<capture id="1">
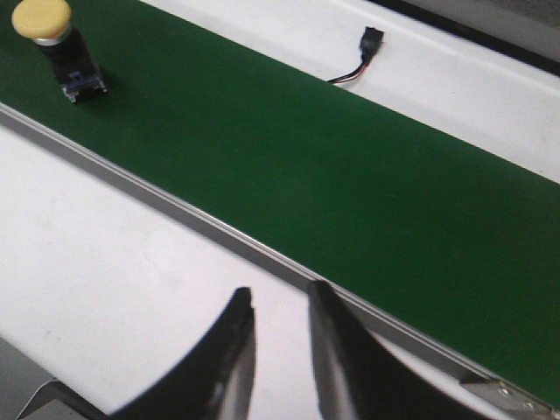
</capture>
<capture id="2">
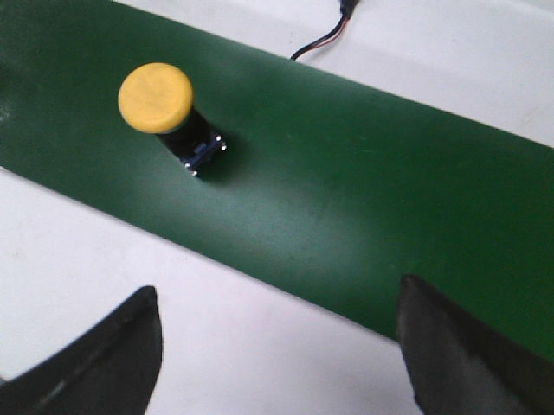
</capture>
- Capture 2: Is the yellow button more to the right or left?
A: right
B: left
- B
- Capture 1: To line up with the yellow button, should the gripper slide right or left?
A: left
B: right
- A
